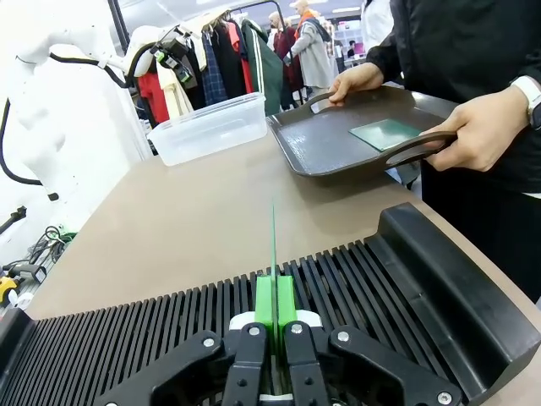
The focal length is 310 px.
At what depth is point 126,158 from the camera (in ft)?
6.002

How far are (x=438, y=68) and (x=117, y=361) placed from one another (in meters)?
0.544

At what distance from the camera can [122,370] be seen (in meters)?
0.200

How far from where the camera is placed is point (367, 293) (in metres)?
0.218

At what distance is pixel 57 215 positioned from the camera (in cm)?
82.5

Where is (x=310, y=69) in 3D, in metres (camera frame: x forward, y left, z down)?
(2.966, -0.417, -1.482)

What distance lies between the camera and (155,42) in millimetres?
764

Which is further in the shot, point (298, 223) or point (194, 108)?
point (194, 108)

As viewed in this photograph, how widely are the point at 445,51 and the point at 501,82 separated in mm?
106

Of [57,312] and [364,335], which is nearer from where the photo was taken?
[364,335]

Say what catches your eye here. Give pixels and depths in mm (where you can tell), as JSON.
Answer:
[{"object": "dark tray", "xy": [325, 144], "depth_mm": 461}, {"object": "long black slotted rack", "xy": [127, 338], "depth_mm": 231}, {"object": "green PCB", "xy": [274, 246]}]

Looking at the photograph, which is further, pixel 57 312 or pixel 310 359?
pixel 57 312

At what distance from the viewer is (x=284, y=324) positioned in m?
0.113

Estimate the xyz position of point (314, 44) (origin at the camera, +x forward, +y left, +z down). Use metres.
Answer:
(2.807, -0.452, -1.712)

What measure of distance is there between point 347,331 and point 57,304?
1.294 ft

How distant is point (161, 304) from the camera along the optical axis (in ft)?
0.874

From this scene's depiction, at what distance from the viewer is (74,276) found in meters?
0.385

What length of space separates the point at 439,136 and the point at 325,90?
313.5cm
